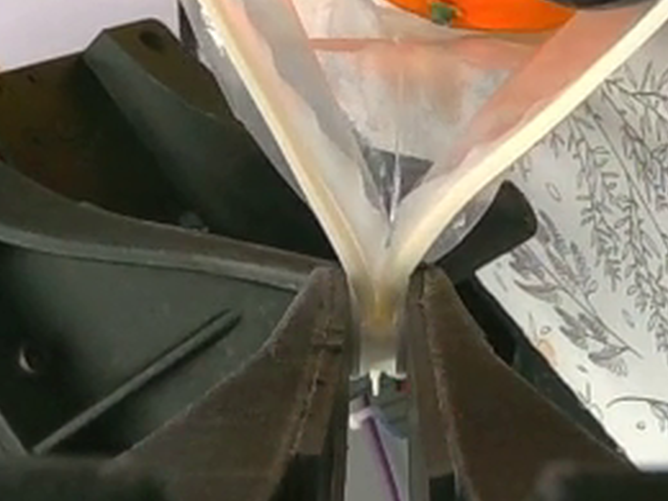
From where this photo was taken, how far away is the spot at x=643, y=314? A rough figure will do.
about 29 centimeters
distance camera the spot at x=597, y=273
A rough figure will do.
about 30 centimeters
camera distance: the spot at x=68, y=368 less than the spot at x=450, y=296?
no
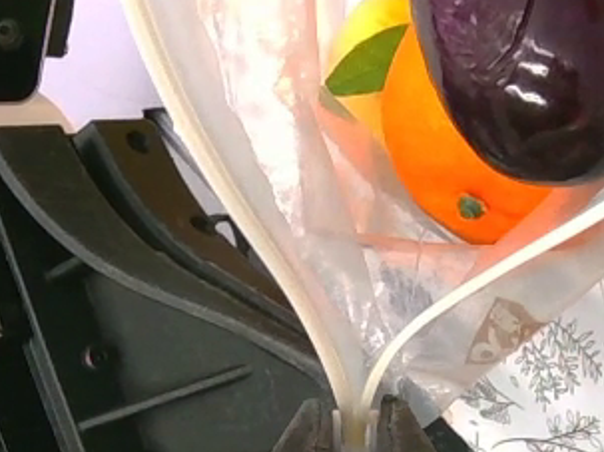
From where this photo was taken, how far away is the spot at x=118, y=335? A rough figure will do.
about 19 centimeters
distance camera the spot at x=36, y=297
A rough figure will do.
about 19 centimeters
camera distance: the spot at x=224, y=321 less than the spot at x=60, y=132?
yes
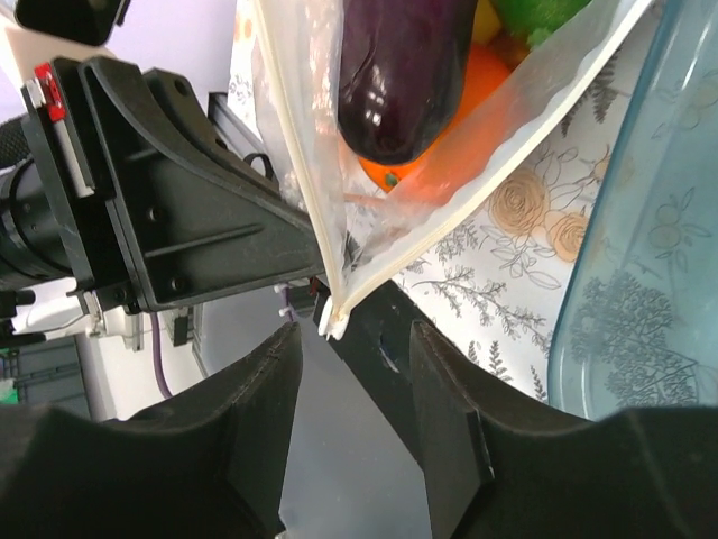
From where this photo was taken, how far away is the spot at x=131, y=308? A rough figure will do.
about 18 centimeters
distance camera the spot at x=273, y=512
A rough figure will do.
about 10 centimeters
camera distance: the spot at x=670, y=175 less than the spot at x=526, y=302?
yes
